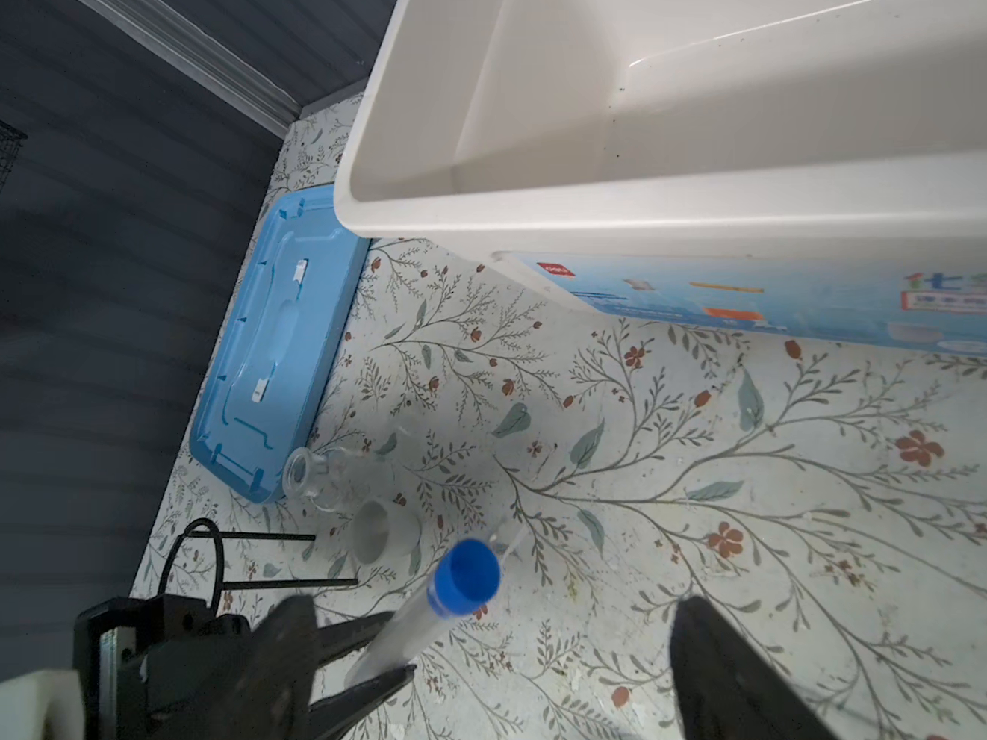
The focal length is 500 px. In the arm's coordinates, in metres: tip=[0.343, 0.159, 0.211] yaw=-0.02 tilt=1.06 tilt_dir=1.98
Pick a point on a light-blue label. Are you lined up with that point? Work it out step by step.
Light-blue label: pixel (981, 310)
Where the gripper would land if lowered vertically: (740, 605)
Error right in the image ≈ 0.105 m
Error up in the image ≈ 0.078 m
Image right, in the arm's axes = (cos(yaw), sin(yaw)) = (cos(-0.02), sin(-0.02)) = (1.000, -0.020)
Image up, in the arm's axes = (-sin(yaw), cos(yaw)) = (0.020, 1.000)
Move = error right · image right + error up · image up = 0.105 · (1.000, -0.020) + 0.078 · (0.020, 1.000) = (0.107, 0.076) m
Goal = tip + move = (0.343, 0.159) + (0.107, 0.076) = (0.450, 0.235) m
Distance to move = √(0.107² + 0.076²) = 0.131 m
Lined up (within 0.02 m)? 0.131 ≥ 0.02, so no
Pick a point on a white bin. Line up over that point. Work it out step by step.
White bin: pixel (857, 98)
Where the gripper would land if lowered vertically: (740, 605)
Error right in the image ≈ 0.110 m
Error up in the image ≈ 0.228 m
Image right, in the arm's axes = (cos(yaw), sin(yaw)) = (cos(-0.02), sin(-0.02)) = (1.000, -0.020)
Image up, in the arm's axes = (-sin(yaw), cos(yaw)) = (0.020, 1.000)
Move = error right · image right + error up · image up = 0.110 · (1.000, -0.020) + 0.228 · (0.020, 1.000) = (0.115, 0.226) m
Goal = tip + move = (0.343, 0.159) + (0.115, 0.226) = (0.458, 0.385) m
Distance to move = √(0.115² + 0.226²) = 0.254 m
Lined up already (within 0.02 m)? 0.254 ≥ 0.02, so no
